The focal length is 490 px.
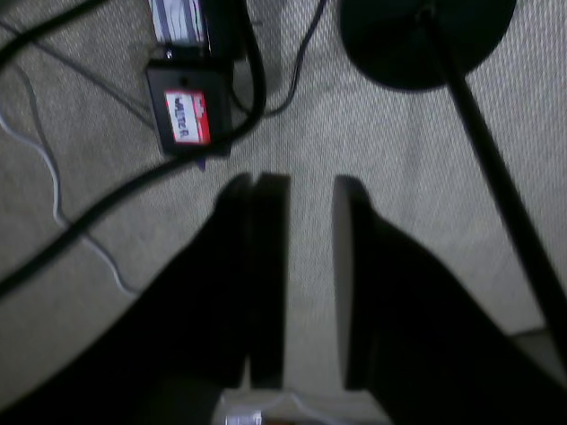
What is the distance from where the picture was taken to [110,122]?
72.8 cm

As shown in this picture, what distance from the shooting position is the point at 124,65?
664 millimetres

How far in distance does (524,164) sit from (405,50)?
282 millimetres

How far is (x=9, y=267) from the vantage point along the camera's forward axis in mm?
941

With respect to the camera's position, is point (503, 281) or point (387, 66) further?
point (503, 281)

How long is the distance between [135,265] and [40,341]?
372 millimetres

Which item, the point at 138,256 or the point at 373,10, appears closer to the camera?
the point at 373,10

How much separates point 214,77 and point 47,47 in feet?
0.728

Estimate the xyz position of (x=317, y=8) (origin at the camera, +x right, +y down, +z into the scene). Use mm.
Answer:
(42, -246, 616)

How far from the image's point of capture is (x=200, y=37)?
597 millimetres

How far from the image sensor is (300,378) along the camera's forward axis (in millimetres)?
1240

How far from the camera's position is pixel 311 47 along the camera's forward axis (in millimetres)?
651

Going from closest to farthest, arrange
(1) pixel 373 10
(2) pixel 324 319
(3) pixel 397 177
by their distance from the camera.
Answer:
(1) pixel 373 10 → (3) pixel 397 177 → (2) pixel 324 319

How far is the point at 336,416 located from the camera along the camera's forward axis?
139.1cm

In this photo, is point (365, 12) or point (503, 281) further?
point (503, 281)

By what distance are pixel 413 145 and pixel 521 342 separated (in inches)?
26.46

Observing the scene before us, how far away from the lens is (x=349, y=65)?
0.666m

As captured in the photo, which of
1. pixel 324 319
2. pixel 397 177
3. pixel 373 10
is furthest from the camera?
pixel 324 319

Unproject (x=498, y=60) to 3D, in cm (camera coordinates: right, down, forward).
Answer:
(27.8, -19.5, 63.9)

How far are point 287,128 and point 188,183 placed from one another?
19.2 centimetres

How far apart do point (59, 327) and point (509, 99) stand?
98.8 cm

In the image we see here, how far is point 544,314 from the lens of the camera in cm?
28.8

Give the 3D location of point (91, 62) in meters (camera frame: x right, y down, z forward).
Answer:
(-0.246, -0.192, 0.663)
